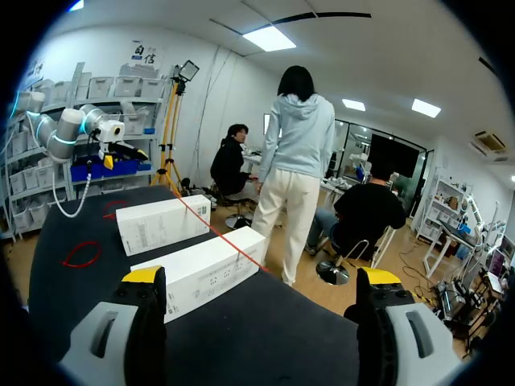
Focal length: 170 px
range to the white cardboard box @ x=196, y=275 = 0.24 m.
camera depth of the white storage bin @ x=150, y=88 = 1.24 m.
